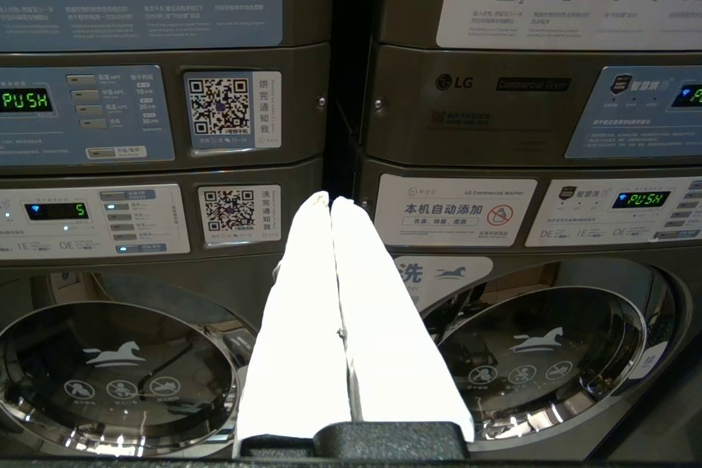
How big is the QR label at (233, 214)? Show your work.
Real size ≈ 10.0 cm
Opposite edges: (202, 216), (280, 212)
Size in pixels = √((280 − 202)² + (216 − 212)²) = 78 px
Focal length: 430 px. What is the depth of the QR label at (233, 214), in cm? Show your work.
Depth = focal length × real size / size in pixels = 430 × 10.0 / 78 = 55.1 cm
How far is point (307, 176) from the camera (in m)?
0.537
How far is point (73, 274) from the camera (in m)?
0.588
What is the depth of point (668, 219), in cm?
57.9
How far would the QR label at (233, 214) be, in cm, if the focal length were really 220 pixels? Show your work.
Depth = focal length × real size / size in pixels = 220 × 10.0 / 78 = 28.2 cm
